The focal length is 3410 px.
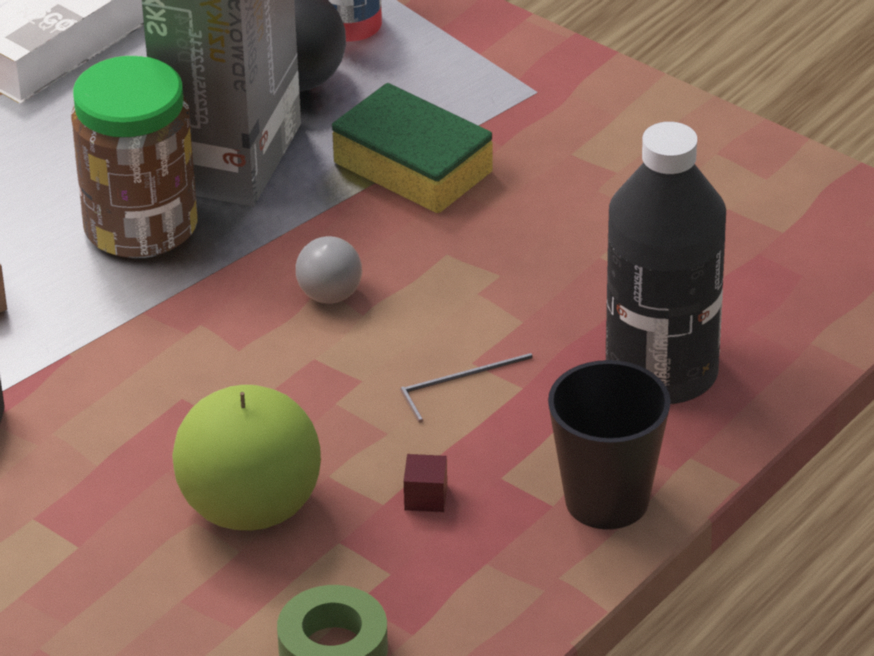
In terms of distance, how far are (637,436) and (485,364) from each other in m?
0.182

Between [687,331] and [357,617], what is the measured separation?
0.867 feet

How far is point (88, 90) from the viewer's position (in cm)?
202.1

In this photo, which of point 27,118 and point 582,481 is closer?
point 582,481

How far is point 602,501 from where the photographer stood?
187.0cm

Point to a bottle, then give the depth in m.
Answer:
(667, 266), 1.897 m

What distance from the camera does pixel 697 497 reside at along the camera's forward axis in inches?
75.06

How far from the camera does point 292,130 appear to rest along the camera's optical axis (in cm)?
215.5

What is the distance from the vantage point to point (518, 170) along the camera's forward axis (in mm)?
2132

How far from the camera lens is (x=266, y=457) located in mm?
1844

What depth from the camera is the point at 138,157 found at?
201.5 centimetres

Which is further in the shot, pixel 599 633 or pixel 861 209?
pixel 861 209

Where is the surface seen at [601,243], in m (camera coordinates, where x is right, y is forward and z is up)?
(0.100, 2.076, 0.051)

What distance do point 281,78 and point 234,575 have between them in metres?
0.380

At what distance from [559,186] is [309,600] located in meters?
0.403

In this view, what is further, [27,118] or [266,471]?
[27,118]

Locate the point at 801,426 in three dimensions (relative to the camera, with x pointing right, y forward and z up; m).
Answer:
(0.208, 1.949, -0.056)

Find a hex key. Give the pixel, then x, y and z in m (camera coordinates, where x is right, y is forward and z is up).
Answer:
[454, 377], at (0.010, 1.983, -0.029)

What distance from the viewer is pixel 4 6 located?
2.215 metres
